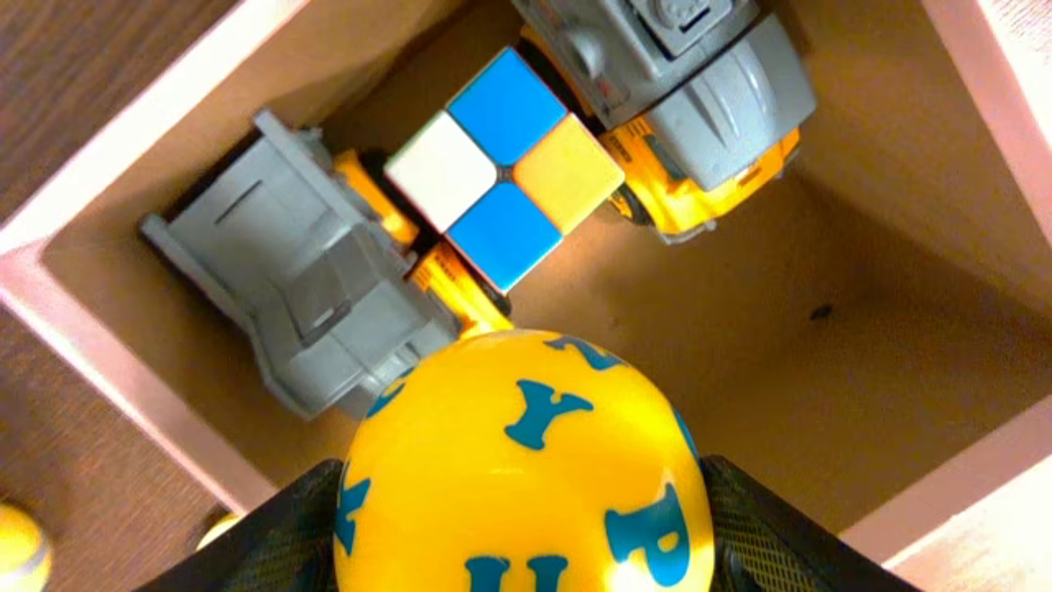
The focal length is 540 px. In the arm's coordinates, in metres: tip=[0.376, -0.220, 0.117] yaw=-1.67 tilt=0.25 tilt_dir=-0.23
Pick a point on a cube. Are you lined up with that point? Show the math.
Cube: pixel (502, 235)
Going straight down, the gripper lands at: (521, 486)
Error right in the image ≈ -0.004 m
Error up in the image ≈ 0.038 m
Image right, in the arm's axes = (cos(yaw), sin(yaw)) = (cos(-1.67), sin(-1.67)) = (-0.099, -0.995)
Image up, in the arm's axes = (-sin(yaw), cos(yaw)) = (0.995, -0.099)
Move = error right × image right + error up × image up = -0.004 × (-0.099, -0.995) + 0.038 × (0.995, -0.099) = (0.038, 0.000) m
Target = tip + move = (0.376, -0.220) + (0.038, 0.000) = (0.414, -0.220) m
Distance to move = √(0.038² + 0.000²) = 0.038 m
Lined up (within 0.02 m)? 0.038 ≥ 0.02, so no
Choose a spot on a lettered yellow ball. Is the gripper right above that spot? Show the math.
Lettered yellow ball: pixel (523, 487)
Going straight down, the gripper lands at: (521, 486)
Error right in the image ≈ 0.000 m
Error up in the image ≈ 0.012 m
Image right, in the arm's axes = (cos(yaw), sin(yaw)) = (cos(-1.67), sin(-1.67)) = (-0.099, -0.995)
Image up, in the arm's axes = (-sin(yaw), cos(yaw)) = (0.995, -0.099)
Move = error right × image right + error up × image up = 0.000 × (-0.099, -0.995) + 0.012 × (0.995, -0.099) = (0.012, -0.001) m
Target = tip + move = (0.376, -0.220) + (0.012, -0.001) = (0.388, -0.221) m
Distance to move = √(0.012² + (-0.001)²) = 0.012 m
Lined up (within 0.02 m)? 0.012 < 0.02, so yes
